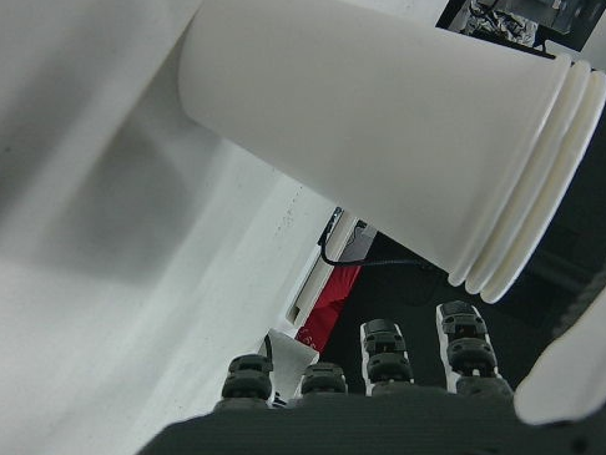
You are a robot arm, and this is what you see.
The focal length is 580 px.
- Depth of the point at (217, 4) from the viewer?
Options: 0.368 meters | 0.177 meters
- 0.177 meters
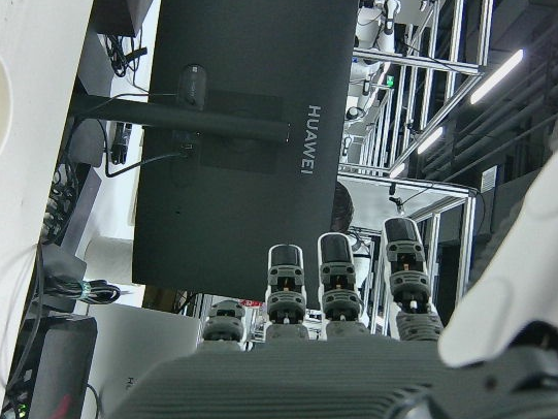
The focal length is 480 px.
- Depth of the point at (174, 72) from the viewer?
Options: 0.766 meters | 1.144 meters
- 0.766 meters
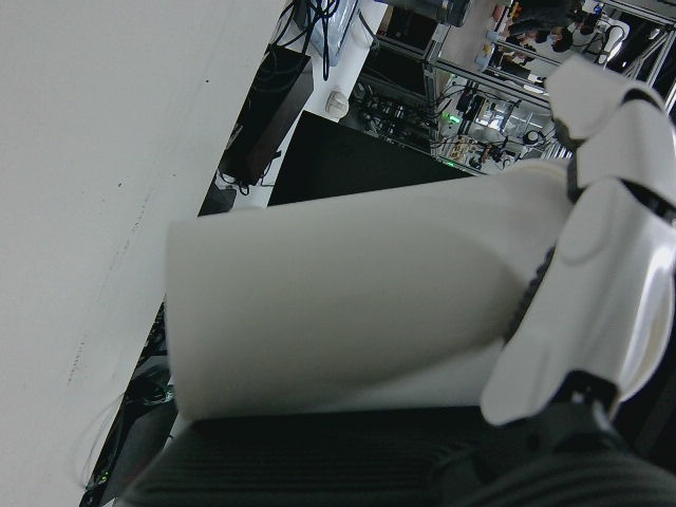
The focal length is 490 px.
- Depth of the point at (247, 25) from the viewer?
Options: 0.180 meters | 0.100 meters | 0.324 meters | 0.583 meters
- 0.583 meters
